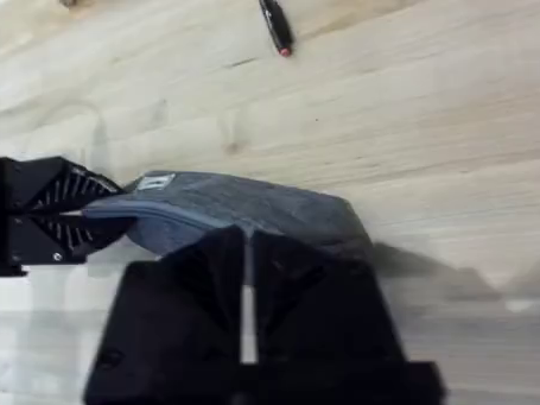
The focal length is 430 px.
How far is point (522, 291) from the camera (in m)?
0.274
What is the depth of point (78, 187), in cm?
36.0
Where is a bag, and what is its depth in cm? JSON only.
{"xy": [240, 207], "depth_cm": 29.1}
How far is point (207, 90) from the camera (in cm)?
42.9
